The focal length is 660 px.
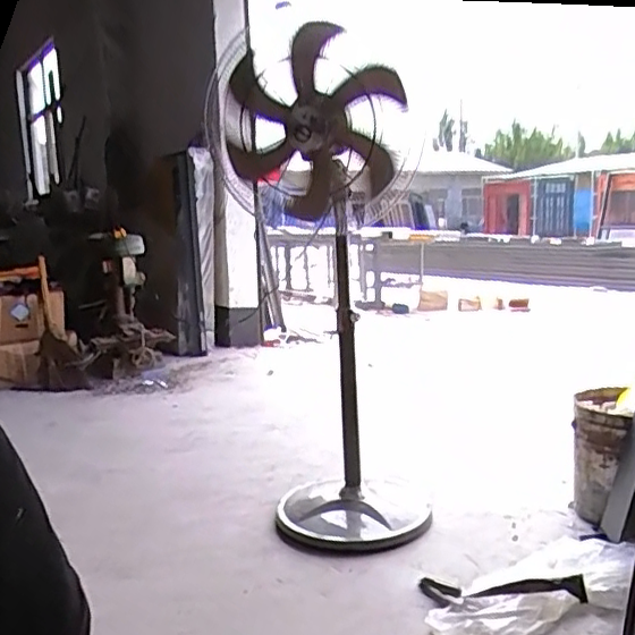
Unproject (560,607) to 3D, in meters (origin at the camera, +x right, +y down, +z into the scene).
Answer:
(0.518, 0.617, 1.415)

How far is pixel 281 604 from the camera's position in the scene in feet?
4.95

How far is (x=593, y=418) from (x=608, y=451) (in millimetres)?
91

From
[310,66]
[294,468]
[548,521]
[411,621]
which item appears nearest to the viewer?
[411,621]

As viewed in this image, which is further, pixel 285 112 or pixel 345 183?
pixel 345 183

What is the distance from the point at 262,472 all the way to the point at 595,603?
3.728ft

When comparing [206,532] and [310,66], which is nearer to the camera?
[310,66]

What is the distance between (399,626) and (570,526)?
2.294 feet

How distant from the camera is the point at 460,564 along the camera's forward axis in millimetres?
1705

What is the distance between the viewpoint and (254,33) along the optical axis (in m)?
1.66

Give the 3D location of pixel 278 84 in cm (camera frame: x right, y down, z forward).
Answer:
(-9.5, -56.4, 160.7)

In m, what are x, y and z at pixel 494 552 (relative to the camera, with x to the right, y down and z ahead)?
(0.456, 0.605, 1.707)

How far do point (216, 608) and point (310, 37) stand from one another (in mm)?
1325

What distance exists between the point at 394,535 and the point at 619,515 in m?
0.58

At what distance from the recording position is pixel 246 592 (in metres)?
1.58

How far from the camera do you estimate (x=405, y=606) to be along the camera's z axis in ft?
4.76

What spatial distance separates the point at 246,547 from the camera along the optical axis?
180.2 cm

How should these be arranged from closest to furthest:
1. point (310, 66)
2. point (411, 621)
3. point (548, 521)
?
point (411, 621)
point (310, 66)
point (548, 521)

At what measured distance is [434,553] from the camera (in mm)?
1760

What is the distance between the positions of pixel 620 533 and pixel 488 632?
556 mm

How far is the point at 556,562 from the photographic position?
1508mm

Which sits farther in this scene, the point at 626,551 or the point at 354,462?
the point at 354,462

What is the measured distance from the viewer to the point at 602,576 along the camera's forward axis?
4.805 ft
